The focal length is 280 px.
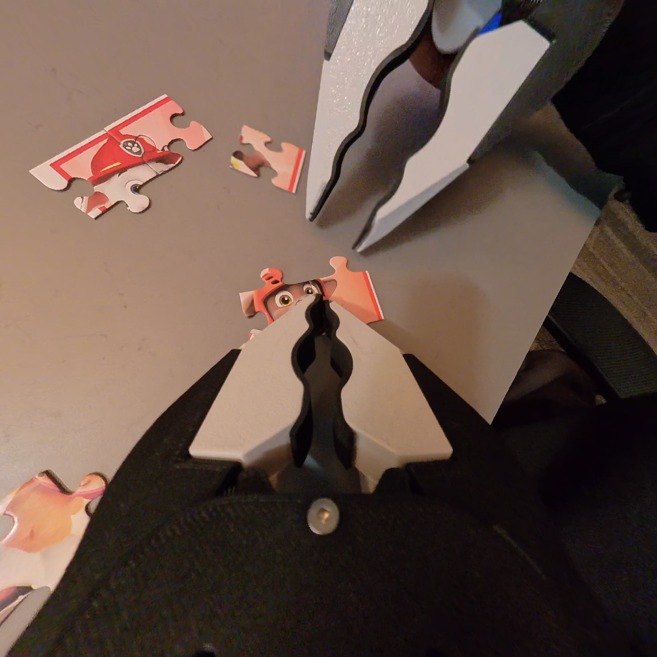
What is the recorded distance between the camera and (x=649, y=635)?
123 millimetres

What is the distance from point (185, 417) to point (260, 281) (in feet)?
0.295

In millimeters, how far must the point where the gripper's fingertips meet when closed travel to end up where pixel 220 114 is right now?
130

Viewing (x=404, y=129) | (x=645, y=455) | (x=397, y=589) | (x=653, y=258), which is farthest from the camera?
(x=653, y=258)

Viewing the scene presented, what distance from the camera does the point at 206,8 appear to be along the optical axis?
0.177 metres

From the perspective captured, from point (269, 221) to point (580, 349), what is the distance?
1.139 ft

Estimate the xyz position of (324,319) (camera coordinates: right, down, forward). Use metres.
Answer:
(-0.002, -0.004, 0.125)

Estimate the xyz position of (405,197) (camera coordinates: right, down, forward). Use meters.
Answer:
(0.036, -0.062, 0.130)

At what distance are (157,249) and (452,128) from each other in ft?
0.473

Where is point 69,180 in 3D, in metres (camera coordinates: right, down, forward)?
(-0.123, -0.070, 0.131)

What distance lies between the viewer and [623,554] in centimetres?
13.8

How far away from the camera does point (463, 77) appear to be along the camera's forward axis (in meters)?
0.105

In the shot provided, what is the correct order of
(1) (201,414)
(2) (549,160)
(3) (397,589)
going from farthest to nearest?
(2) (549,160)
(1) (201,414)
(3) (397,589)

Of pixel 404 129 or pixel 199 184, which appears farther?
pixel 404 129

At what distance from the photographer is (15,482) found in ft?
0.334

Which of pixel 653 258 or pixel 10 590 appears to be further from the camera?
pixel 653 258

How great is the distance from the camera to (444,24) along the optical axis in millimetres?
124

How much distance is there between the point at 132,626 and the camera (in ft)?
0.127

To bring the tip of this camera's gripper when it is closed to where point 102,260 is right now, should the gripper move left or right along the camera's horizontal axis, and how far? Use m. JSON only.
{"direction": "left", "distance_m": 0.105}

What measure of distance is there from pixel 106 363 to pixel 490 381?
21.1cm

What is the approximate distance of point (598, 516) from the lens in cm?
15.2

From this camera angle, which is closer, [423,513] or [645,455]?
[423,513]

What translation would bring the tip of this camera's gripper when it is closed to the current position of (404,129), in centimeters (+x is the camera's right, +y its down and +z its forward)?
(5.8, -13.7, 5.7)

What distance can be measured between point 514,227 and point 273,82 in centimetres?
20.7

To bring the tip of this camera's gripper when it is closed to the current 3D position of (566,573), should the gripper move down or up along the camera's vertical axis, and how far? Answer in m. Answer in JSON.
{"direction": "down", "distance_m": 0.056}

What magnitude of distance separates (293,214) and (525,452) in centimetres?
22.2

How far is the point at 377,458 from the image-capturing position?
0.068 m
